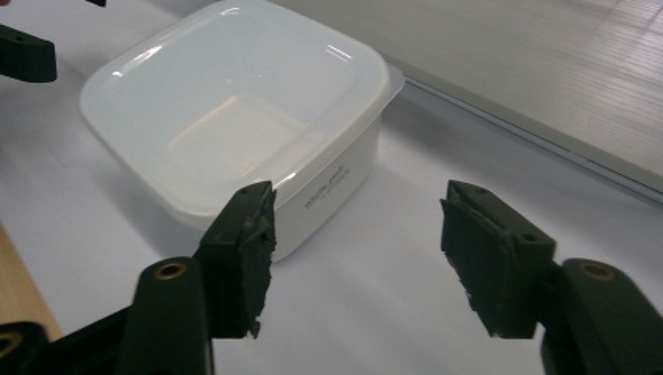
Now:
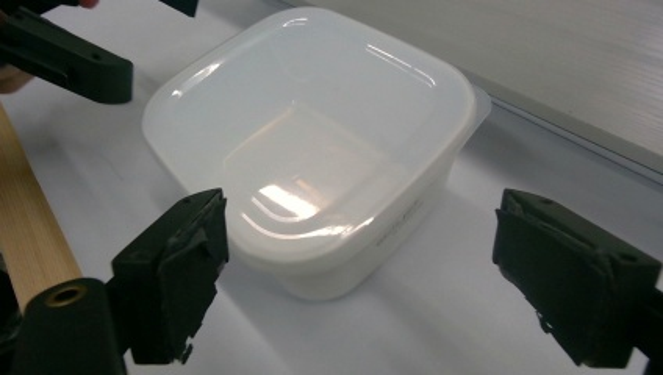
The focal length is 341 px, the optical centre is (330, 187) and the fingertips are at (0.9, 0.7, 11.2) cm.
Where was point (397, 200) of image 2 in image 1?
[316, 159]
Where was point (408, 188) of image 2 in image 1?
[326, 149]
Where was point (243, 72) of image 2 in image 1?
[183, 55]
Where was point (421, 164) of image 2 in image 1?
[337, 129]
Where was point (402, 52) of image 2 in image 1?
[324, 34]
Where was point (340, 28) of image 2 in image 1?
[272, 16]
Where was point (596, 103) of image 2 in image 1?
[504, 86]
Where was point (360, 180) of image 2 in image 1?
[284, 145]
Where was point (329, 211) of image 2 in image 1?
[255, 172]
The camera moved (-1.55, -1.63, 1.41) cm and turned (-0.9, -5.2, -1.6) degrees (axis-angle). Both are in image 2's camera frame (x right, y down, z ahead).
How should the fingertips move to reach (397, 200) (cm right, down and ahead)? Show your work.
Match in image 1: (316, 159)
Lens distortion: small
Corrected for the turn = (316, 159) rotated by (0.9, 5.2, 1.6) degrees = (348, 154)
Disparity in x = 348 − 397 = -49 px
Pixels from centre = 348 − 330 = 18 px
Depth = (focal length × move right − pixels from centre × move ahead) / disparity = (341 × (-1.55) − 18 × 1.41) / (-49) = (-528.55 − 25.38) / (-49) = -553.93 / (-49) = 11.3 cm
Right of the camera = (x − centre x) × depth / focal length = (397 − 330) × 11.3 / 341 = 2.2 cm
Down from the camera = (y − centre y) × depth / focal length = (200 − 187) × 11.3 / 341 = 0.4 cm
From the fingertips = (right, down, depth) − fingertips = (2.2, 0.4, 11.3) − (0.9, 0.7, 11.2) = (1.3, -0.3, 0.1) cm
Between the fingers? yes
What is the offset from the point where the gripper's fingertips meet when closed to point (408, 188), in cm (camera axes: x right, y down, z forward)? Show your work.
Match in image 1: (326, 149)
Lens distortion: small
Corrected for the turn = (326, 149) rotated by (0.9, 5.2, 1.6) degrees = (358, 144)
Disparity in x = 358 − 408 = -50 px
Pixels from centre = 358 − 330 = 28 px
Depth = (focal length × move right − pixels from centre × move ahead) / disparity = (341 × (-1.55) − 28 × 1.41) / (-50) = (-528.55 − 39.48) / (-50) = -568.03 / (-50) = 11.4 cm
Right of the camera = (x − centre x) × depth / focal length = (408 − 330) × 11.4 / 341 = 2.6 cm
Down from the camera = (y − centre y) × depth / focal length = (188 − 187) × 11.4 / 341 = 0.0 cm
From the fingertips = (right, down, depth) − fingertips = (2.6, 0.0, 11.4) − (0.9, 0.7, 11.2) = (1.7, -0.7, 0.2) cm
Between the fingers? yes
